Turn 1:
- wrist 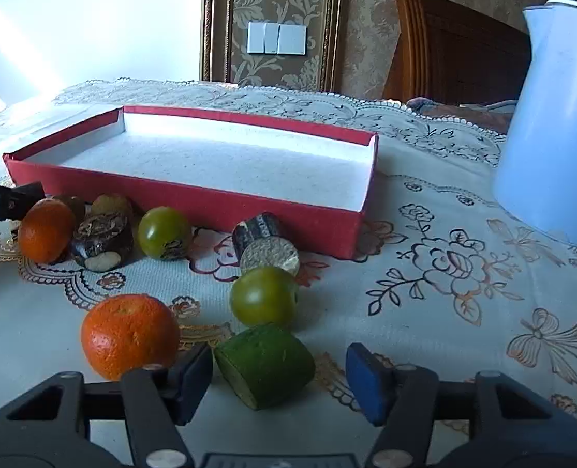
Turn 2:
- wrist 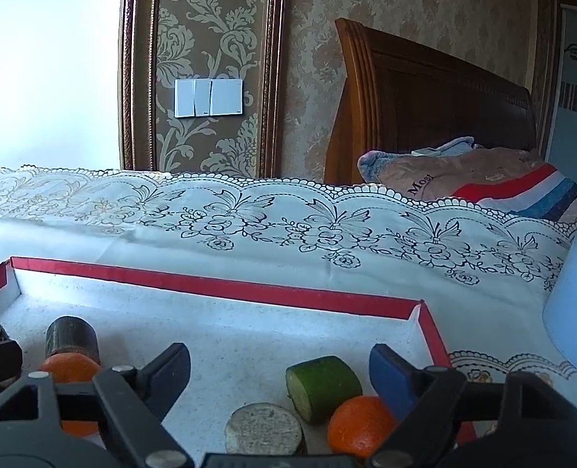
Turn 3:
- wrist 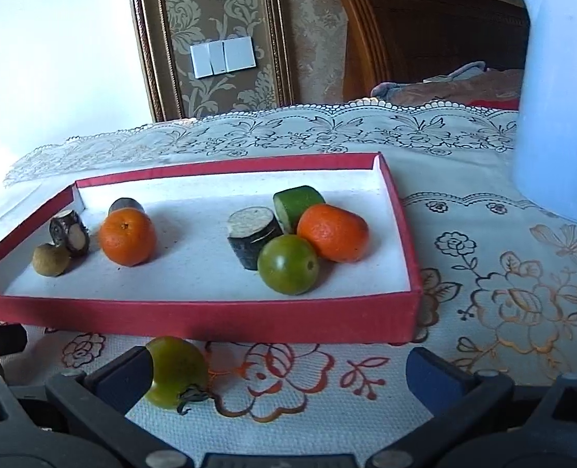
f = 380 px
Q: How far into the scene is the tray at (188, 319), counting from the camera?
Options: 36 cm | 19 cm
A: 19 cm
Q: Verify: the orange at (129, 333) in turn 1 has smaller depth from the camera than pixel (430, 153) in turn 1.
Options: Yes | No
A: Yes
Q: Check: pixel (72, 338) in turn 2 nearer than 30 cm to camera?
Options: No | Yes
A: Yes
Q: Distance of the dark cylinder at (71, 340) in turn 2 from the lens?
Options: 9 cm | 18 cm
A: 18 cm
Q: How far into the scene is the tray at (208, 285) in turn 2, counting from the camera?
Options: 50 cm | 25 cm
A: 25 cm
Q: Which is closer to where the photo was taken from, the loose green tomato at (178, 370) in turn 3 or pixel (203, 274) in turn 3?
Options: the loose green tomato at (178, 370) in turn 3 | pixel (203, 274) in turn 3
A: the loose green tomato at (178, 370) in turn 3
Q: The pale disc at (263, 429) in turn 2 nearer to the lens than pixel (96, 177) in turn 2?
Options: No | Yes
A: Yes
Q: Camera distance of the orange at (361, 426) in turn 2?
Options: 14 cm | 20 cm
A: 14 cm
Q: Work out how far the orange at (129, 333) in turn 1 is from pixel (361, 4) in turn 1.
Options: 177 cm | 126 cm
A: 126 cm
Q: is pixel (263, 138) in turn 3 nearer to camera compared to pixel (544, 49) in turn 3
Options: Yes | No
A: No
